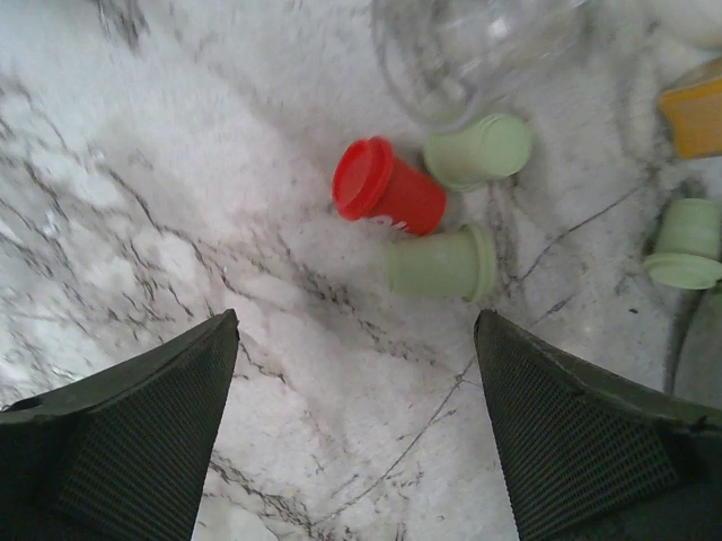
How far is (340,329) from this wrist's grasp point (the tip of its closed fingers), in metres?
0.063

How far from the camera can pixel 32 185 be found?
0.551 feet

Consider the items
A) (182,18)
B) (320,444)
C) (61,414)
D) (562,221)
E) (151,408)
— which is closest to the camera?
(61,414)

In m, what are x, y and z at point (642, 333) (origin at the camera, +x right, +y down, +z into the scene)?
(0.169, 0.036, 0.266)

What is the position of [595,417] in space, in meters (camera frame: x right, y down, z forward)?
(0.040, 0.025, 0.076)

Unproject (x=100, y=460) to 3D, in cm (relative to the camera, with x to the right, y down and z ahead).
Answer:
(-4.3, 3.1, 7.2)

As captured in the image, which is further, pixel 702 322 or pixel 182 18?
pixel 702 322

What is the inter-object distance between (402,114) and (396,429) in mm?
156

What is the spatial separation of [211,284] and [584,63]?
219 millimetres

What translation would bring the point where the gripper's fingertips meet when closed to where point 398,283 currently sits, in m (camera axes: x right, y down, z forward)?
(0.021, -0.013, 0.044)

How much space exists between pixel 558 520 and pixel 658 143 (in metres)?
0.241

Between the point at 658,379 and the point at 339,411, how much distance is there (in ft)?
0.672

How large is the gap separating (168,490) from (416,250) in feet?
0.424

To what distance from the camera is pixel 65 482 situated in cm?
6.4

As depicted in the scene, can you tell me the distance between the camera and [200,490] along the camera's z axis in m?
0.117

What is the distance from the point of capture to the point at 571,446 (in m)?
0.084

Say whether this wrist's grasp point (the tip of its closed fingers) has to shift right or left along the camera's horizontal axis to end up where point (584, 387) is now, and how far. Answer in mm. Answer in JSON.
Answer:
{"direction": "right", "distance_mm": 48}

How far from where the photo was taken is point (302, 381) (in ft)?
0.687

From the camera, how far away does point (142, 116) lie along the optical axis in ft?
0.576

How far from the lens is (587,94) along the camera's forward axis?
0.233m

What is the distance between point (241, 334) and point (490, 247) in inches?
4.58

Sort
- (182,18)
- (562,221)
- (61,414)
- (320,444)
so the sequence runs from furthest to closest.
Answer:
1. (562,221)
2. (320,444)
3. (182,18)
4. (61,414)

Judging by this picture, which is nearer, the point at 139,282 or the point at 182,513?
the point at 182,513

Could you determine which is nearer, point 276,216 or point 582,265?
point 276,216

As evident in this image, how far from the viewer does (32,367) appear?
6.94 inches

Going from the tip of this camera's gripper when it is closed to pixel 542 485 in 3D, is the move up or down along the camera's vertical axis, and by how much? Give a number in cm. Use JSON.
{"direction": "down", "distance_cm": 2.9}

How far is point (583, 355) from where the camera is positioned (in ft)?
0.839
